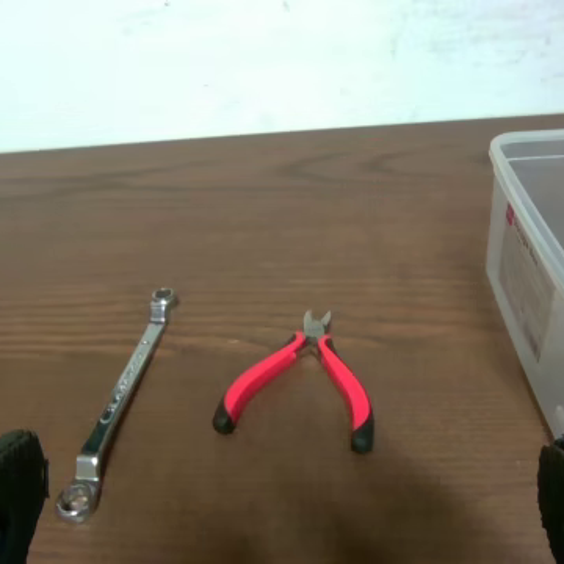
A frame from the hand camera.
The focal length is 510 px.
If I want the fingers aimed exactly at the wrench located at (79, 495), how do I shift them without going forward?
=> Left 0.108 meters, then down 0.137 meters
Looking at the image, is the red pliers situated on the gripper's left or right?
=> Left
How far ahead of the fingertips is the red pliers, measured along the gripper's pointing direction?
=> 0.174 meters
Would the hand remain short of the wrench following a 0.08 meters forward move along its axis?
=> Yes
